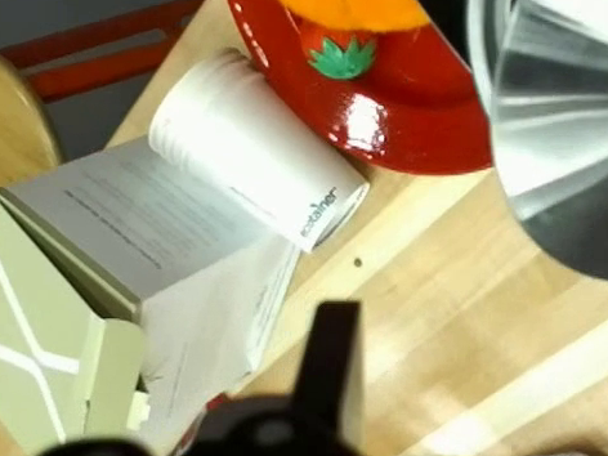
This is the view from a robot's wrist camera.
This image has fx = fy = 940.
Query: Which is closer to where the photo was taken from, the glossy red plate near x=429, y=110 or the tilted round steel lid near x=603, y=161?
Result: Pretty sure it's the tilted round steel lid.
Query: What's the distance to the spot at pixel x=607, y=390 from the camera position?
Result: I'd say 0.529 m.
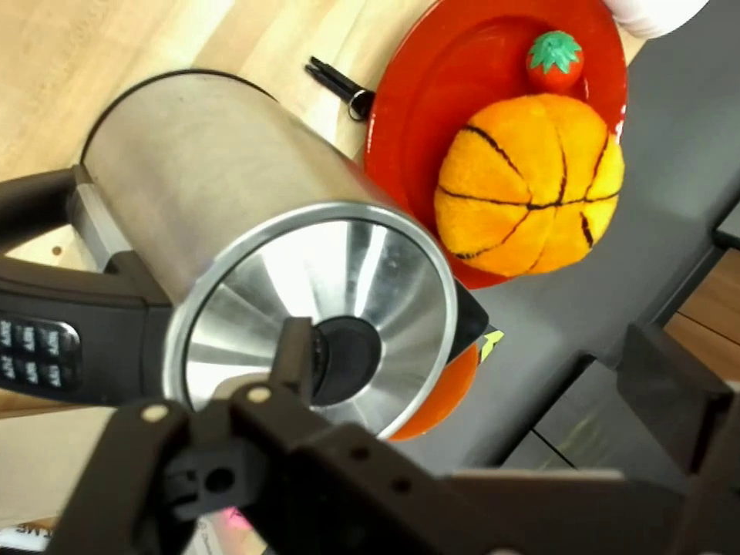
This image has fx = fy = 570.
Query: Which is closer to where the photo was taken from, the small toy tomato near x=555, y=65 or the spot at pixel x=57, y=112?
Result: Pretty sure it's the spot at pixel x=57, y=112.
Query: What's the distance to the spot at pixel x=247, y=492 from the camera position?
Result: I'd say 0.114 m.
